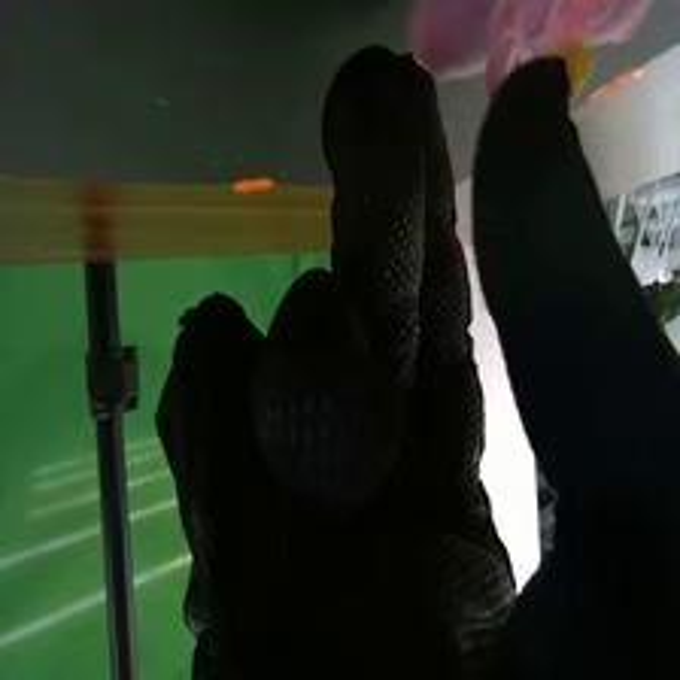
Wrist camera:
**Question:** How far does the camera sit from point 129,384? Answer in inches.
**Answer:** It's about 11.3 in away.

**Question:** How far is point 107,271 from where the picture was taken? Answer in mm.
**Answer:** I'd say 282 mm.

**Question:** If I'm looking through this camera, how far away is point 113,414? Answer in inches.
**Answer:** Roughly 11.2 in from the viewpoint.

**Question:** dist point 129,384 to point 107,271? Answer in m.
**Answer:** Just about 0.055 m.

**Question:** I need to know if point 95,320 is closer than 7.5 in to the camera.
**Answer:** No.

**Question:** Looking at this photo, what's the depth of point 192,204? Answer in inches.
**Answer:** Its depth is about 8.2 in.

